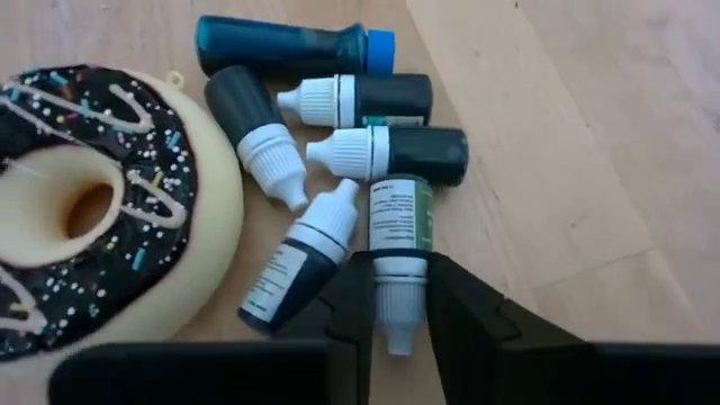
**Turn the picture a full 360 degrees. Is the chocolate-frosted donut now to the right or left of the white cap at (268, 153)?**
left

**If this photo were printed and then turned round through a full circle, which side would the chocolate-frosted donut be on, right or left?**
left

**Suppose you tipped the photo onto its side so its top edge faced right. Which of the chocolate-frosted donut or the small bottle at (311, 252) would sit nearer the right edge?**
the chocolate-frosted donut

